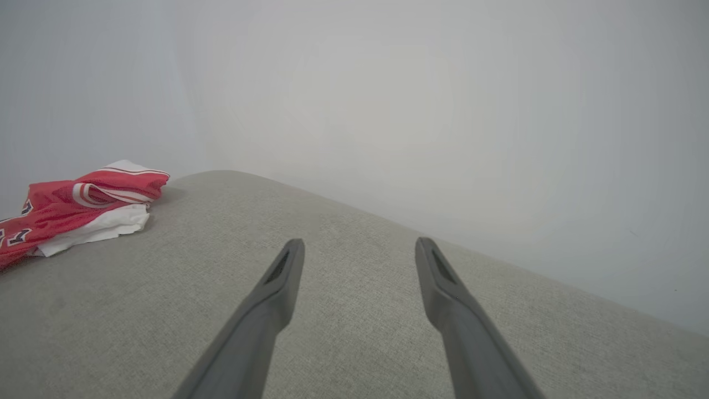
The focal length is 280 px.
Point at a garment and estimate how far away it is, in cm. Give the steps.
Pixel: (82, 207)
Opposite edges: (72, 180), (90, 242)
Size in the image = sqrt((90 - 72)**2 + (242 - 180)**2) = 65 px
Real size ~ 8.0 cm
Depth = focal length * real size / size in the image = 280 * 8.0 / 65 = 34.5 cm
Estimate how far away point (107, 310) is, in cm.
24.5
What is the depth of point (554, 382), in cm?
20.1
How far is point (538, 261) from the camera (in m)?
0.447
